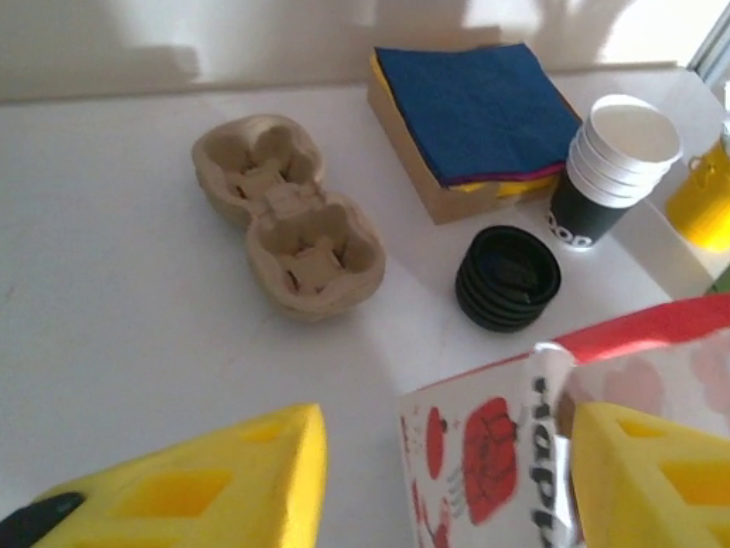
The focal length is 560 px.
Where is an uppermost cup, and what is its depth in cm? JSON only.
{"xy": [626, 129], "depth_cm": 50.2}
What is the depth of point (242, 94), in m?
0.65
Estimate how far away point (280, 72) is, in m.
0.68
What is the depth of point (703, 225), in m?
0.63
